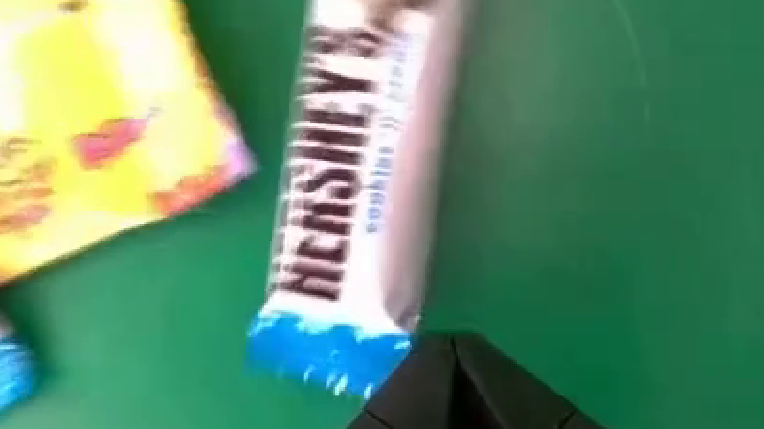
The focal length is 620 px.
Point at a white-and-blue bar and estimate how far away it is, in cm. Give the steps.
Pixel: (353, 175)
Edge pixels: (292, 125), (443, 153)
Apparent size = √((443 − 292)² + (153 − 125)²) = 154 px
Physical size ≈ 3.1 cm
Depth = focal length × physical size ÷ apparent size = 620 × 3.1 ÷ 154 = 12.5 cm
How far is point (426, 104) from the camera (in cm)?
12.1
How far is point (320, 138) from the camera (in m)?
0.123
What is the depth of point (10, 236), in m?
0.141
